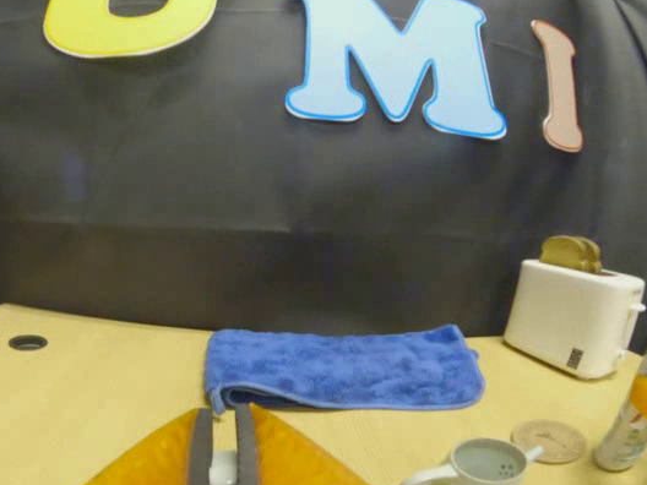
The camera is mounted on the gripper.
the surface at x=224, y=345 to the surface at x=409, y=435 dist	9.9 in.
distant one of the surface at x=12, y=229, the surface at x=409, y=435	The surface at x=12, y=229.
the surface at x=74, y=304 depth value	20.0 in.
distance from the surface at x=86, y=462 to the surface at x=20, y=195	17.4 in.
